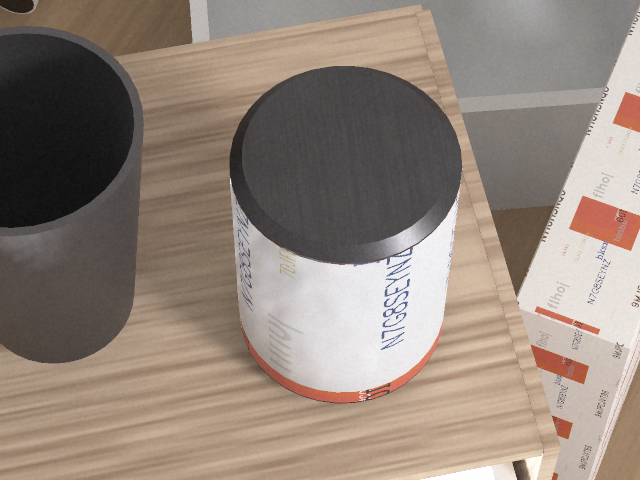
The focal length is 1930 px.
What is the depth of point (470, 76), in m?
1.328
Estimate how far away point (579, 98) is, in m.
1.178
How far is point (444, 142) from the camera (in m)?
0.612
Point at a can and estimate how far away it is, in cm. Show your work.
Location: (343, 230)
Endpoints: (234, 235), (453, 235)
Apparent span = 453 - 234 = 219 px
Real span: about 7.1 cm
Depth = focal length * real span / apparent span = 1930 * 7.1 / 219 = 62.6 cm
